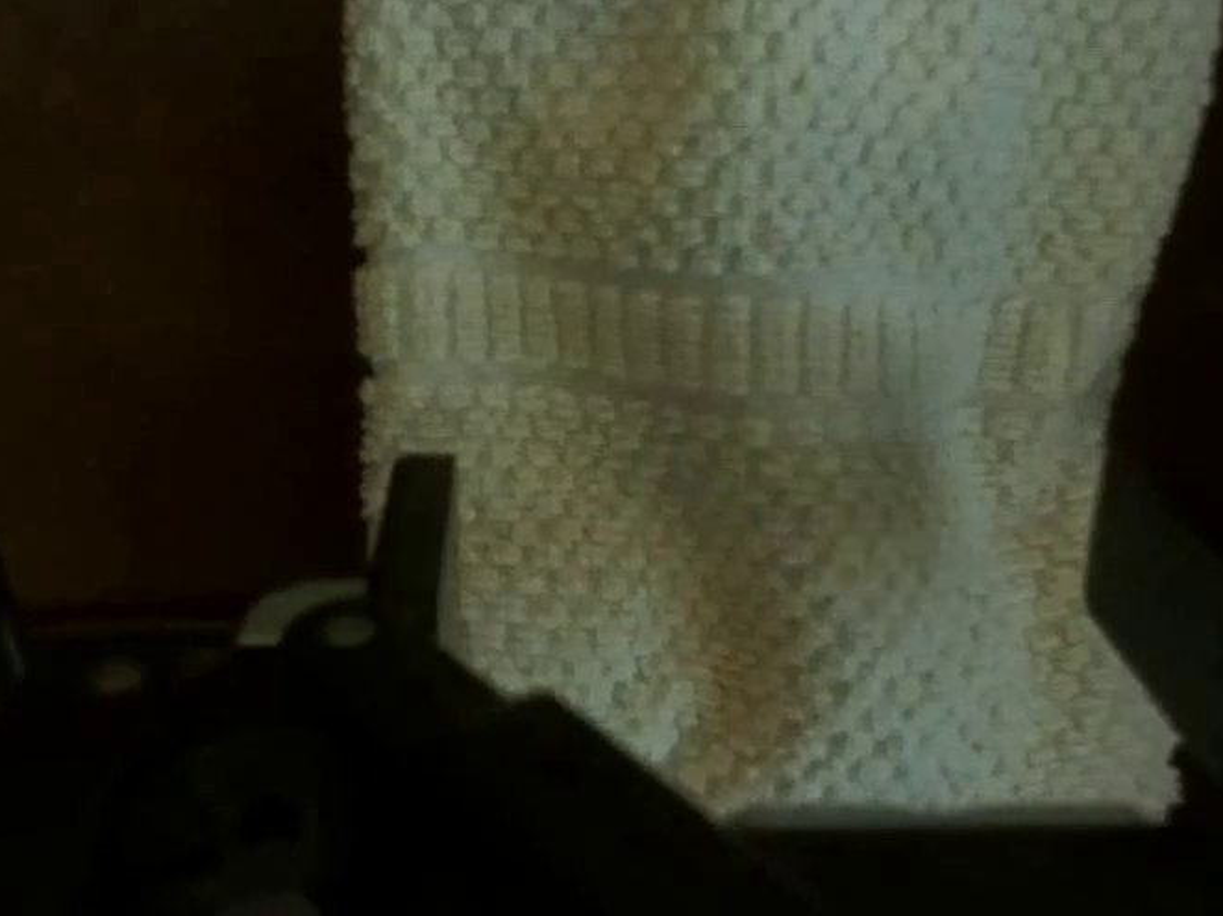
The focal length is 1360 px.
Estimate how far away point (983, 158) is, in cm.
18.5
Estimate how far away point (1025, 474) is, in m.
0.20
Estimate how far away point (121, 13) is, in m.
0.19
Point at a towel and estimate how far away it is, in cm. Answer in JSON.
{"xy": [748, 99], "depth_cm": 17.4}
